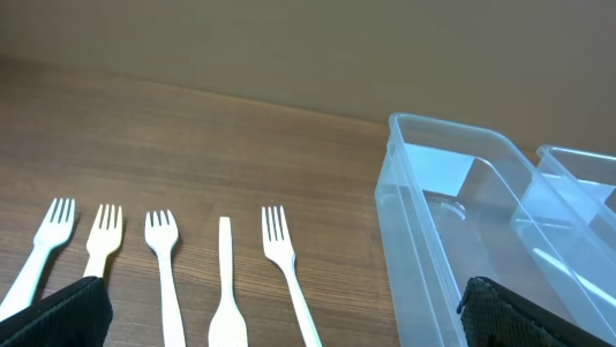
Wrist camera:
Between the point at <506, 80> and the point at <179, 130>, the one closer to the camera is the point at <179, 130>.
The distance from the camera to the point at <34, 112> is 0.460m.
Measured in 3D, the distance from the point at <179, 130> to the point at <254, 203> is 0.173m.
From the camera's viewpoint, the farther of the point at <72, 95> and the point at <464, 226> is the point at <72, 95>.
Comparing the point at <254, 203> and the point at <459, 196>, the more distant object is the point at <459, 196>.
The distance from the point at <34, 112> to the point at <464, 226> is 0.548m.
